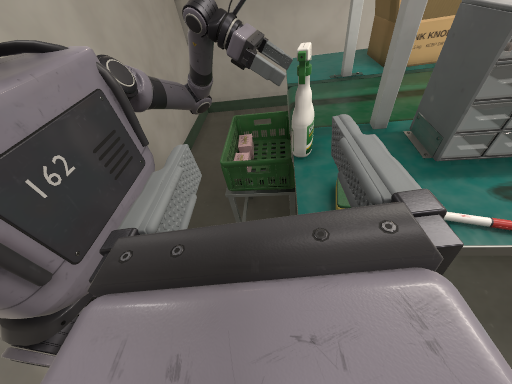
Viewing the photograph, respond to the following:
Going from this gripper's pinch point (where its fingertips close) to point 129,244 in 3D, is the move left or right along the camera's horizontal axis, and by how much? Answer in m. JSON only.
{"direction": "left", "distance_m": 0.046}

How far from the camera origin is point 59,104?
278mm

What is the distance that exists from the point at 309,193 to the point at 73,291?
46.1 cm

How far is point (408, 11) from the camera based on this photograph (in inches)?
18.76

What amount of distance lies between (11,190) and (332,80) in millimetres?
1099

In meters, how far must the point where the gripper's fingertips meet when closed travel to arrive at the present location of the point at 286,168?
0.731

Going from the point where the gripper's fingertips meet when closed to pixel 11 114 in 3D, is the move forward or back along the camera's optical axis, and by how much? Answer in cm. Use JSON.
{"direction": "forward", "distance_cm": 7.8}

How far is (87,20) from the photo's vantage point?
1064mm

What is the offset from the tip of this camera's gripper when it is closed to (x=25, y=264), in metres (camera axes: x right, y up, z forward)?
(-0.244, -0.106, 0.078)

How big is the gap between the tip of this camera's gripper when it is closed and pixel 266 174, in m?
0.751

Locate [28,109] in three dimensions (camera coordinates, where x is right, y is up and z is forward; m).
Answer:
(-0.255, 0.092, 0.244)

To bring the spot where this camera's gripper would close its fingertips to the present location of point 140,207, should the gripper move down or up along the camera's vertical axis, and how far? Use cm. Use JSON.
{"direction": "down", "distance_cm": 3.7}

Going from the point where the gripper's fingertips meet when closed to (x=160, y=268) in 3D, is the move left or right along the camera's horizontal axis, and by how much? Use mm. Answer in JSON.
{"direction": "left", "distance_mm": 31}

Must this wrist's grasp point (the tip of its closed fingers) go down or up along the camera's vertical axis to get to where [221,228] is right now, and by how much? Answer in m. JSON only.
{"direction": "down", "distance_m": 0.042}

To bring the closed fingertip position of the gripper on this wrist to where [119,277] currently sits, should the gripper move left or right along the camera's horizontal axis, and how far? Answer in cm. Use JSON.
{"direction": "left", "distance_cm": 4.3}

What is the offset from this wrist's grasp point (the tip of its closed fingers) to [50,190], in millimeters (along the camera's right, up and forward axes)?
(-249, -28, 111)

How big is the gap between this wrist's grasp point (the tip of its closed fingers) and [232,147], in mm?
940

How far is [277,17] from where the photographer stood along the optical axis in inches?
78.09

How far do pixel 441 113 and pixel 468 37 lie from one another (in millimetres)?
149

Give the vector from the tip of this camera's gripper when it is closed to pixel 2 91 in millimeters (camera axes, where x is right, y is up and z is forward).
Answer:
(-262, 73, 72)
